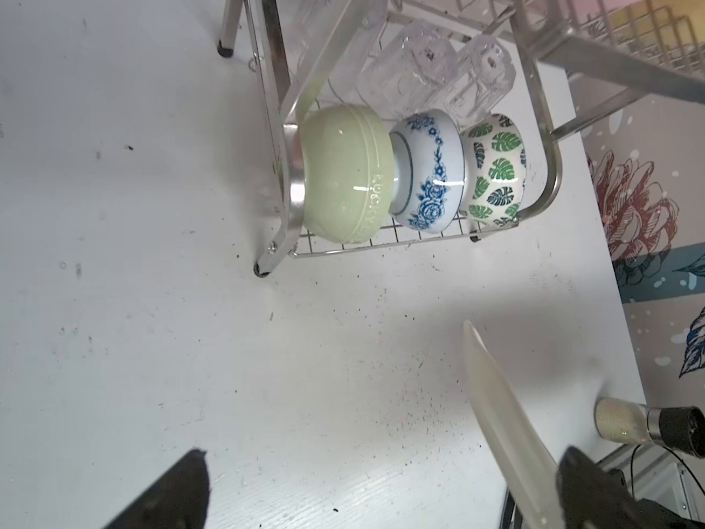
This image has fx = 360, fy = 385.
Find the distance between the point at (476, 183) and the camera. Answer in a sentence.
It's 0.37 metres away.
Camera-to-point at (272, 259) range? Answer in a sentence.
The depth is 0.31 metres.
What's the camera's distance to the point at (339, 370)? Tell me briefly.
Looks like 0.39 metres.
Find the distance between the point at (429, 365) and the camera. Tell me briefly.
Looks like 0.44 metres.
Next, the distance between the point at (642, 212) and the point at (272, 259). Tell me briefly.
Close to 0.76 metres.
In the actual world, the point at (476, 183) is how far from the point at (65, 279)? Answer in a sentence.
It comes to 0.37 metres.
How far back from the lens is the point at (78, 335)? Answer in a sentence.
It's 0.31 metres away.
